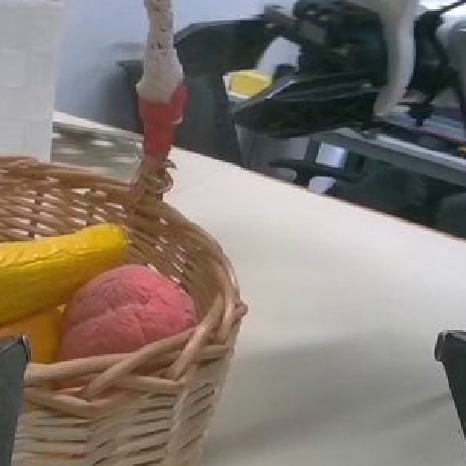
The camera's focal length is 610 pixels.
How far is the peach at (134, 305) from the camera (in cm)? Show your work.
Actual size ≈ 5.2 cm
Edges: (60, 331), (184, 289)
Size in the image = √((184 − 60)² + (331 − 289)²) = 131 px
Distance from the camera = focal length × actual size ÷ size in the image = 610 × 5.2 ÷ 131 = 24.2 cm
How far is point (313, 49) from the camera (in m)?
0.318
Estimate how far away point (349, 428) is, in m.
0.335
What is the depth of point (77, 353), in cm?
22.8
